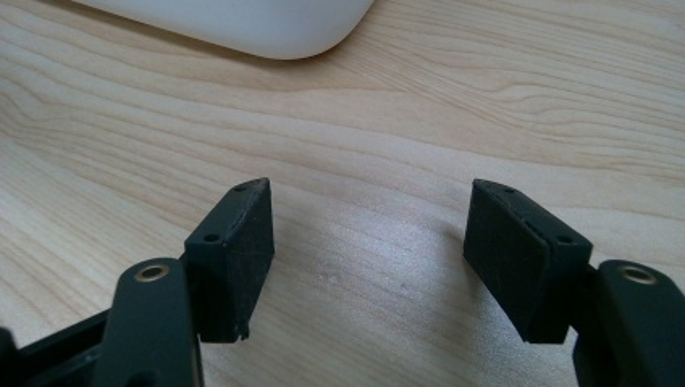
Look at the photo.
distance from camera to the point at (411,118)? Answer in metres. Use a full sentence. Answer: The point at (411,118) sits 0.131 metres from the camera.
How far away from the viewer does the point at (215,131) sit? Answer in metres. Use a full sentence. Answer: In camera coordinates, the point at (215,131) has a depth of 0.128 metres.
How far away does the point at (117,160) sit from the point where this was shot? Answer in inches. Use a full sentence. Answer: In this image, the depth of the point at (117,160) is roughly 4.8 inches.
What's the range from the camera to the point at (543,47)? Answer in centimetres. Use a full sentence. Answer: The point at (543,47) sits 15.1 centimetres from the camera.
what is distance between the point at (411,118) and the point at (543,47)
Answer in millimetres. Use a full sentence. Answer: Between the point at (411,118) and the point at (543,47), the distance is 74 millimetres.
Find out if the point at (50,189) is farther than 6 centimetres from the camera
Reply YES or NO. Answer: YES
